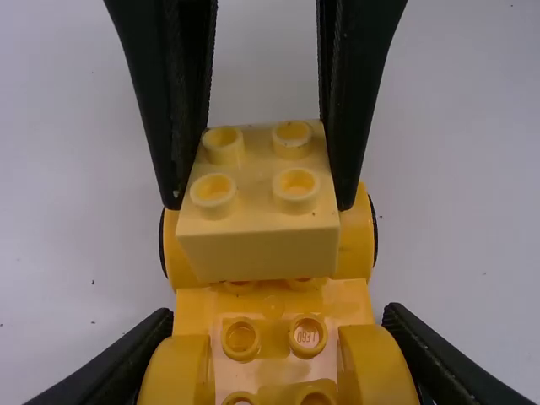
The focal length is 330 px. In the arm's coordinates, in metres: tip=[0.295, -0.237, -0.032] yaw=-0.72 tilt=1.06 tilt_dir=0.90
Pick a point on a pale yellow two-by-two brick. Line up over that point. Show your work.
Pale yellow two-by-two brick: at (259, 251)
Where the gripper would land: (278, 325)
Error right in the picture ≈ -0.001 m
Error up in the picture ≈ 0.006 m
Picture right, in the arm's axes = (cos(yaw), sin(yaw)) = (cos(-0.72), sin(-0.72)) = (0.752, -0.659)
Picture up, in the arm's axes = (-sin(yaw), cos(yaw)) = (0.659, 0.752)
Move = error right · picture right + error up · picture up = -0.001 · (0.752, -0.659) + 0.006 · (0.659, 0.752) = (0.003, 0.005) m
New position = tip + move = (0.295, -0.237) + (0.003, 0.005) = (0.298, -0.232) m
Length of the move = √(0.003² + 0.005²) = 0.006 m
Lined up to begin with (within 0.02 m)? 0.006 < 0.02, so yes
